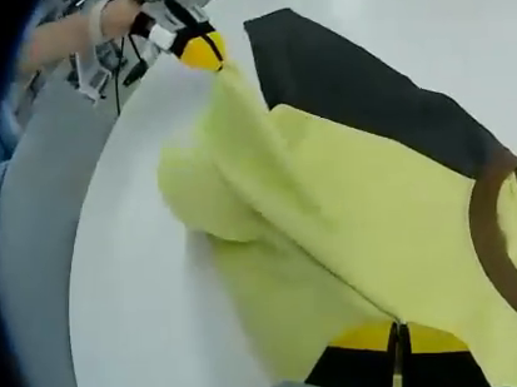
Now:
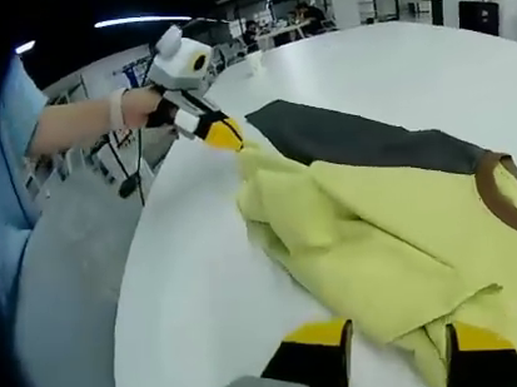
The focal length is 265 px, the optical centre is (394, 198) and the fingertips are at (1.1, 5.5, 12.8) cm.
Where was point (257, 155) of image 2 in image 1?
[227, 83]
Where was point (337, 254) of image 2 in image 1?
[252, 260]
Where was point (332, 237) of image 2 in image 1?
[251, 233]
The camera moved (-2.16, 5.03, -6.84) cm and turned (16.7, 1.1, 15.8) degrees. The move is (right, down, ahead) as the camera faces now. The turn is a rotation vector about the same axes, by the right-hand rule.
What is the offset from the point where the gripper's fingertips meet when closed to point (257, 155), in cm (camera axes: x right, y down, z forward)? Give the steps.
In image 1: (227, 83)
Lens distortion: too large to triangulate
Estimated depth ≈ 26.7 cm
Right of the camera ≈ -15.5 cm
Down from the camera ≈ -4.9 cm
Offset = (right, down, depth) - fingertips = (-15.5, -4.9, 26.7) - (1.1, 5.5, 12.8) = (-16.6, -10.4, 13.9) cm
Between the fingers? no
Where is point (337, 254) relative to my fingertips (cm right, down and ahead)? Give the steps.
In image 1: (252, 260)
Lens distortion: significant, but it mostly cancels in the depth
Without the rotation = (252, 260) rotated by (-16.7, -1.1, -15.8) degrees = (261, 396)
Parallax in y = 396 - 254 = 142 px
Pixels from centre = 396 - 198 = 198 px
Depth = (focal length · move down - pixels from centre · move ahead) / parallax = (265 · 5.03 - 198 · (-6.84)) / 142 = (1332.95 - (-1354.32)) / 142 = 2687.27 / 142 = 18.9 cm
Right of the camera ≈ -4.2 cm
Down from the camera ≈ 4.1 cm
Offset = (right, down, depth) - fingertips = (-4.2, 4.1, 18.9) - (1.1, 5.5, 12.8) = (-5.3, -1.4, 6.1) cm
Between the fingers? no
